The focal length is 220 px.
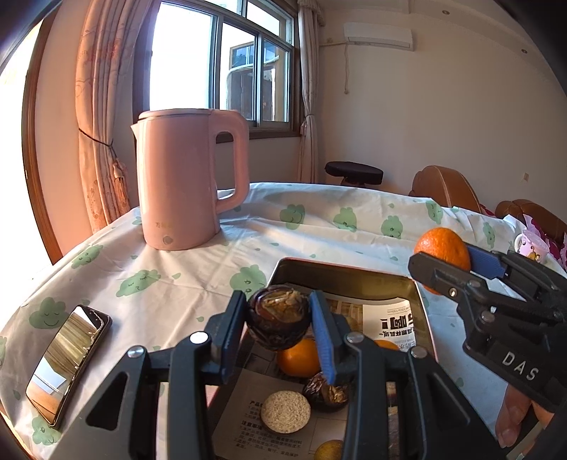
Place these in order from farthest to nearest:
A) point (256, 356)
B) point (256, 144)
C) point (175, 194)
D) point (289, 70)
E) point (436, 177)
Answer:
point (289, 70) → point (256, 144) → point (436, 177) → point (175, 194) → point (256, 356)

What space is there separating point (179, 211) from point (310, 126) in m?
2.178

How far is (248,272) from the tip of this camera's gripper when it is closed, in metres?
0.146

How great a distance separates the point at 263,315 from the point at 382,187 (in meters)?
2.570

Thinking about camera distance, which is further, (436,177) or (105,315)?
(436,177)

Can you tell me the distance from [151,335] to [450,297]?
0.242 meters

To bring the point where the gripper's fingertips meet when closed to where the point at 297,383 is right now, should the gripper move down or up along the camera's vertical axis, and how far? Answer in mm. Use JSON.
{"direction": "down", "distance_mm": 78}

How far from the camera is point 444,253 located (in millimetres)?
103

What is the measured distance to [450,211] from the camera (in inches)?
14.61

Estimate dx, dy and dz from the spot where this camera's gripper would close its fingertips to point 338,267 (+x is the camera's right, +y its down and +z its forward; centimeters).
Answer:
(6.3, -0.9, 8.5)

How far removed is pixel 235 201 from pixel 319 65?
2.621 meters

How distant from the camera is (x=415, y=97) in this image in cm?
159.4

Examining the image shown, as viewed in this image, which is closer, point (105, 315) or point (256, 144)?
point (105, 315)

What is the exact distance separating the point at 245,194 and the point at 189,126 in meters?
0.143

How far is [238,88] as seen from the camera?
4.435 ft

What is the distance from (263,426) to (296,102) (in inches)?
96.51

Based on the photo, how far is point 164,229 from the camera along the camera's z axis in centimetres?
29.6

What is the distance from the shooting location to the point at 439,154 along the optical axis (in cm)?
174.3

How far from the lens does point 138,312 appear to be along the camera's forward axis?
198 millimetres

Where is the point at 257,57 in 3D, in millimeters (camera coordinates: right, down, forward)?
(-166, -1538, 1312)

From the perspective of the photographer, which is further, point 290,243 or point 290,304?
point 290,243

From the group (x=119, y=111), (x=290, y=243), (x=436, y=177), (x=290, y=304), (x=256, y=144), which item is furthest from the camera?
(x=256, y=144)

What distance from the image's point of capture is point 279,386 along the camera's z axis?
0.470 feet

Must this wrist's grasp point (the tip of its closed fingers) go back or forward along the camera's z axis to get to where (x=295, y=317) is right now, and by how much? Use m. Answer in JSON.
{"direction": "back", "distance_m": 0.028}

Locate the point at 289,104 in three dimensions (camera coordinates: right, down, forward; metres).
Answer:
(0.128, -1.434, 1.925)

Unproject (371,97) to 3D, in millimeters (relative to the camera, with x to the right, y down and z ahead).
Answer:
(1050, -1614, 1840)

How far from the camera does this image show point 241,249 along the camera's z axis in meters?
0.316
